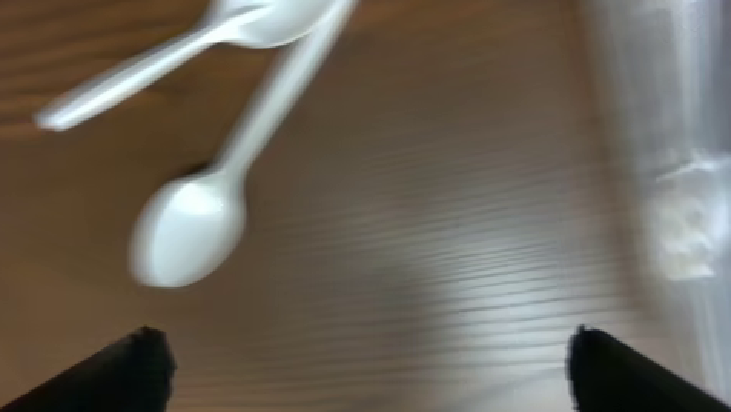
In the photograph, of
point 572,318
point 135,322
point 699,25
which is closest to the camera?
point 699,25

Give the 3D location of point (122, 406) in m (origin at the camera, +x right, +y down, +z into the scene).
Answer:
(-0.039, 0.032, 0.081)

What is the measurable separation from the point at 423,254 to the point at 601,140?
97 mm

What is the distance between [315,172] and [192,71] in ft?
0.239

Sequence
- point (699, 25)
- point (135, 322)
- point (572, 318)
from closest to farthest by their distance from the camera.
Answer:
point (699, 25) < point (572, 318) < point (135, 322)

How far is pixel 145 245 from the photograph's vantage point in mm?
247

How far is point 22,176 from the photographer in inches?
9.83

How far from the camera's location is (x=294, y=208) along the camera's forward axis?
0.798ft

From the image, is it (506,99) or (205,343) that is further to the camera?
(205,343)

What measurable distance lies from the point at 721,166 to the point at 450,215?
12.0 centimetres

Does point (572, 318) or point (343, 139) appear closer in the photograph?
point (343, 139)

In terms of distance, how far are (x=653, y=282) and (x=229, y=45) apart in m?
0.227

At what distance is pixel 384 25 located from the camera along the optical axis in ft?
0.692

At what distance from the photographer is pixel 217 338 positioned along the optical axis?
273mm

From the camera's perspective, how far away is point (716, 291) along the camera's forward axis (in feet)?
0.783

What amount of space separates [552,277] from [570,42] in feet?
0.362

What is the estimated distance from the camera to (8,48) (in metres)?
0.228

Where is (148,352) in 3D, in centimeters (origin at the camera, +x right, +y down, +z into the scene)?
(-3.8, 2.6, 8.9)

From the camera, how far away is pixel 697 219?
0.746 ft

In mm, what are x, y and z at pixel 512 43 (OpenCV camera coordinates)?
(63, -69, 209)

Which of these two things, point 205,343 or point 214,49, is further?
point 205,343

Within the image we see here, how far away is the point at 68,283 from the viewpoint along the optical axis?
26.9 centimetres

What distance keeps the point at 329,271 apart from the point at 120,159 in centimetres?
11.7
